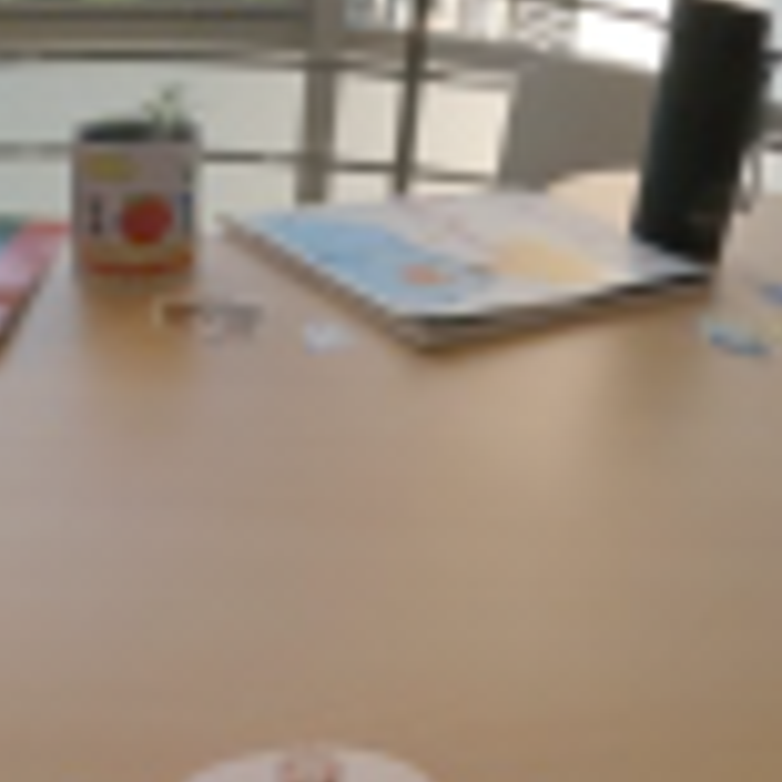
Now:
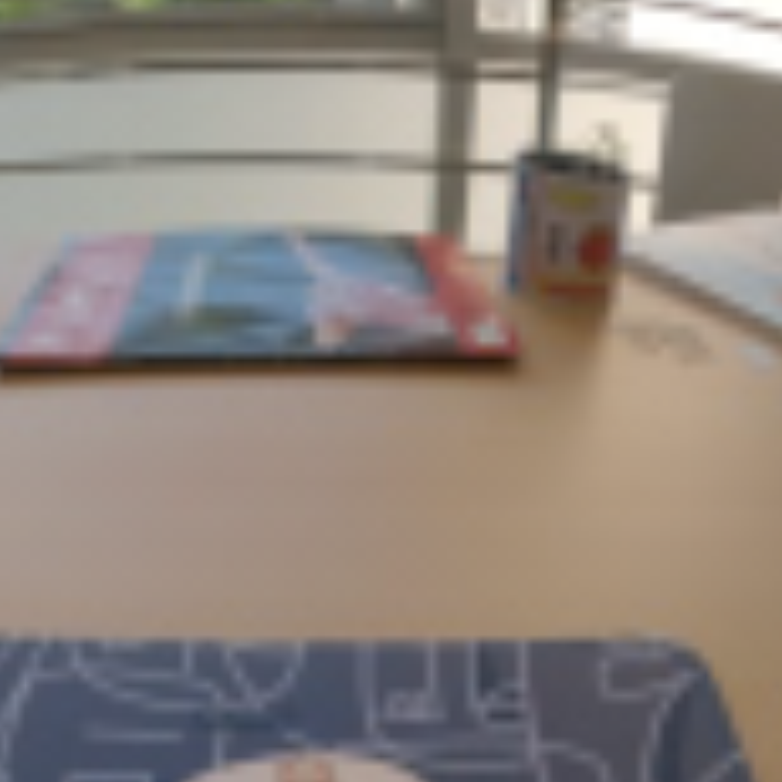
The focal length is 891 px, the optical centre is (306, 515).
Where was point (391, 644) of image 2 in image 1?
out of view
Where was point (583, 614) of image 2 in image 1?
out of view
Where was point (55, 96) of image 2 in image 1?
out of view
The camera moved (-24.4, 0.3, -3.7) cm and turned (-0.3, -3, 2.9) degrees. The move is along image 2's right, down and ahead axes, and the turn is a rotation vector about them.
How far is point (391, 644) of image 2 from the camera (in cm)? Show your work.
Match in image 1: out of view, so can't triangulate
Estimated depth ~ 29.1 cm
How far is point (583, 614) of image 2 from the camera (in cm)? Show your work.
Match in image 1: out of view, so can't triangulate
Estimated depth ~ 30.4 cm
